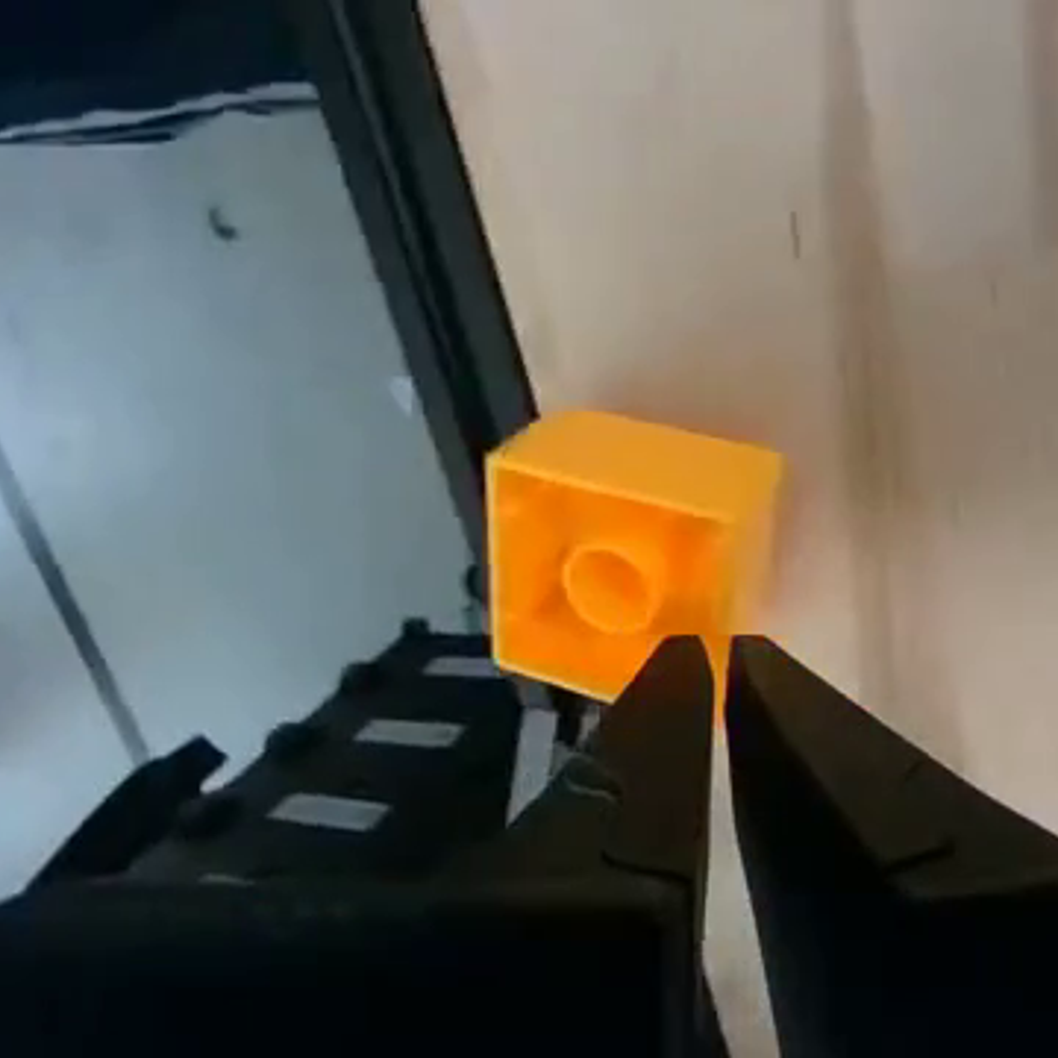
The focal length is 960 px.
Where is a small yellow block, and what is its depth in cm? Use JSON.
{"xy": [630, 501], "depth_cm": 11.8}
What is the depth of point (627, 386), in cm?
13.5
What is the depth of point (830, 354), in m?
0.121
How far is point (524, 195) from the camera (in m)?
0.129
